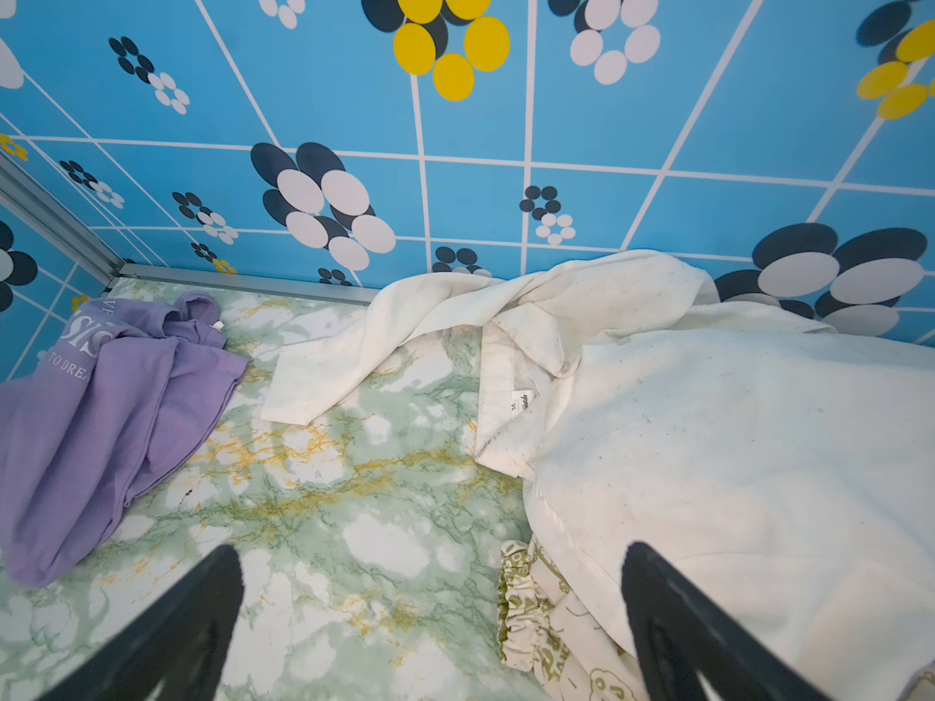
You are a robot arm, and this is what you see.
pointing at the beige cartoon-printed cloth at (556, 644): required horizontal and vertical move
right 9.5cm, then down 22.5cm
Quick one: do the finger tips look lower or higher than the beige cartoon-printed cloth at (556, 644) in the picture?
higher
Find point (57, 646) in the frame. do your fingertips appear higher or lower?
higher
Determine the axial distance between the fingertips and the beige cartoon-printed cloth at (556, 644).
approximately 9.7cm
